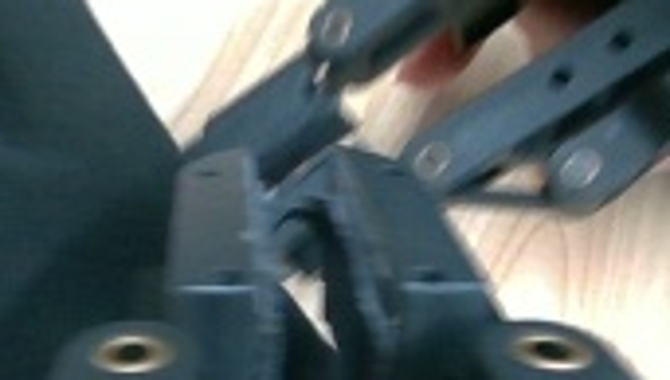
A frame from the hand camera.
Prompt: Find the distance between point (499, 182) and point (511, 366).
[a] 13.1 cm [b] 7.5 cm
Response: [b]

Prompt: Can you estimate how far point (162, 99) is from point (256, 217)?
[a] 5.6 cm [b] 17.8 cm [c] 9.9 cm [d] 3.1 cm
Response: [c]

Prompt: What's the distance to point (244, 201) from the camera position?
[a] 9.8 cm [b] 2.2 cm [c] 3.6 cm [d] 5.9 cm
Response: [a]

Prompt: Which one is closer to the lens, point (648, 80) or point (511, 366), in this image?
[a] point (648, 80) [b] point (511, 366)
Response: [b]

